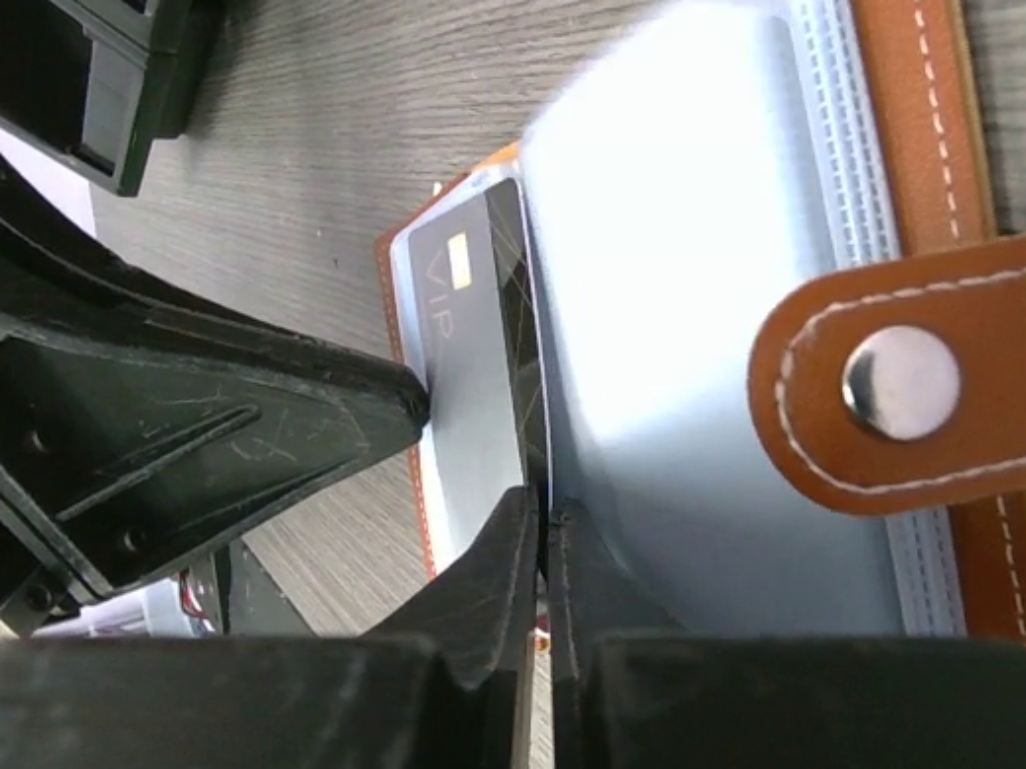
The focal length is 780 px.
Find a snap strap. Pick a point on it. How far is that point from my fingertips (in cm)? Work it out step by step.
Where the fingertips would meet: at (542, 510), depth ≈ 14.9 cm
Snap strap: at (950, 389), depth ≈ 6.2 cm
Ahead = object depth - fingertip depth = 6.2 - 14.9 = -8.7 cm
Right of the fingertips ≈ 3.4 cm
Down from the fingertips ≈ -2.0 cm
Distance = √(ahead² + right² + down²) = √((-8.7)² + 3.4² + (-2.0)²) = 9.6 cm
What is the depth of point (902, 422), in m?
0.062
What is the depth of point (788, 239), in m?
0.095
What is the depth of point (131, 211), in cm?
49.4
